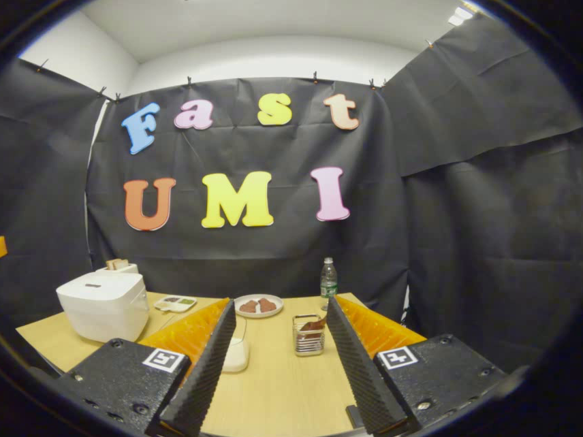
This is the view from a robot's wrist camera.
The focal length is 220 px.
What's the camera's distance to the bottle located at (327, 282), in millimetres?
approximately 764 mm
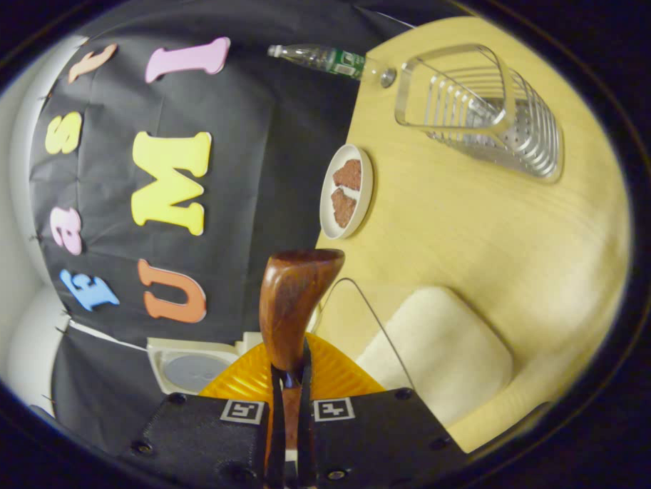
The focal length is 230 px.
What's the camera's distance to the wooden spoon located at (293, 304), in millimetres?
approximately 76 mm
